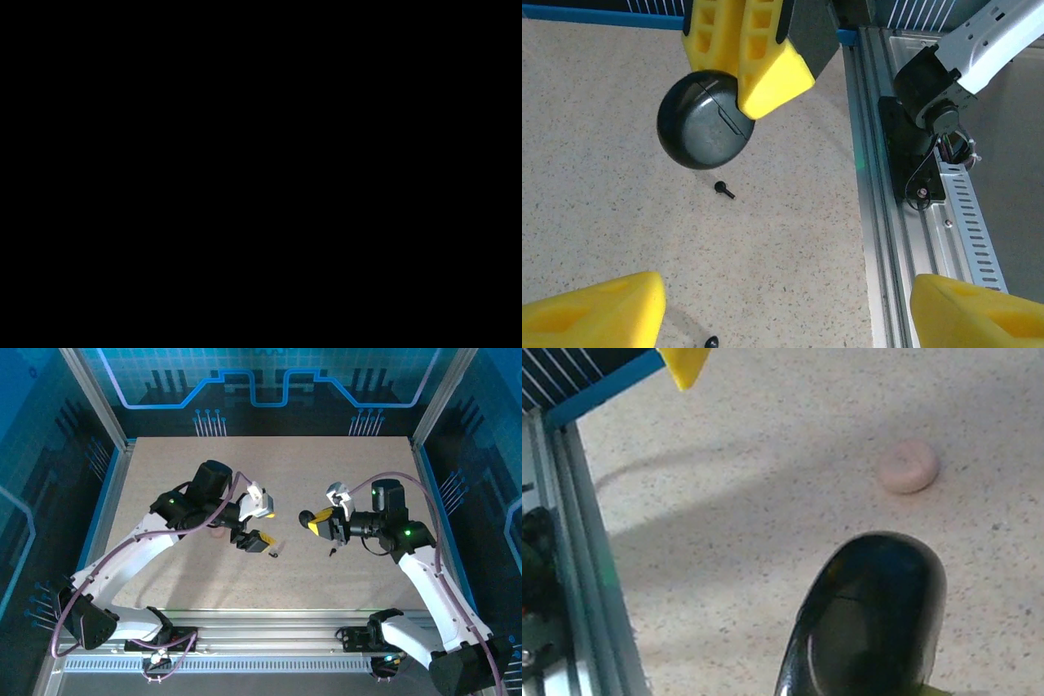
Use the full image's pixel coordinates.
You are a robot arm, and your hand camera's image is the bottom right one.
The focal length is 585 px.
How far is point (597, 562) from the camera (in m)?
0.54
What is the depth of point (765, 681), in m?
0.40
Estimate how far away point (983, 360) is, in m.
0.54
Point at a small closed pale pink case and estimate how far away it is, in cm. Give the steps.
Pixel: (906, 464)
Opposite edges: (882, 484), (934, 451)
Apparent span = √((934 − 882)² + (484 − 451)²) = 62 px
Real span ≈ 4.8 cm
Depth = focal length × real span ÷ apparent span = 585 × 4.8 ÷ 62 = 45.3 cm
